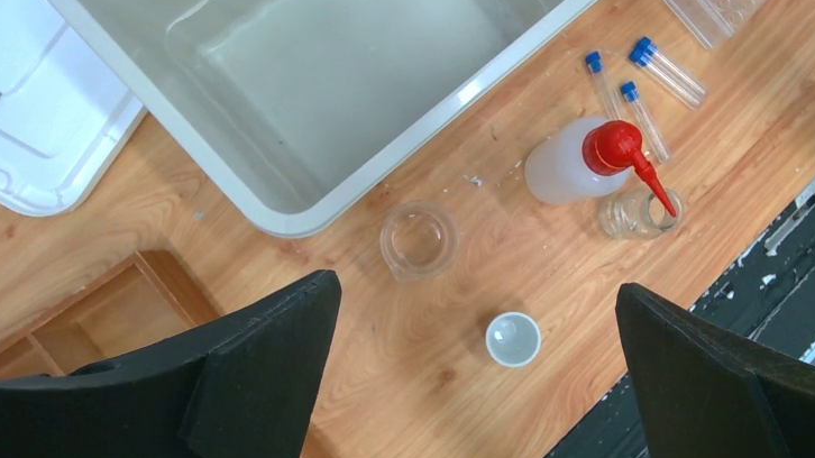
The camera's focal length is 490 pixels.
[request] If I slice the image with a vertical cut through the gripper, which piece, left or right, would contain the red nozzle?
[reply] right
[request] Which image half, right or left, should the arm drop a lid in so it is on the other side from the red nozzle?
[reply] left
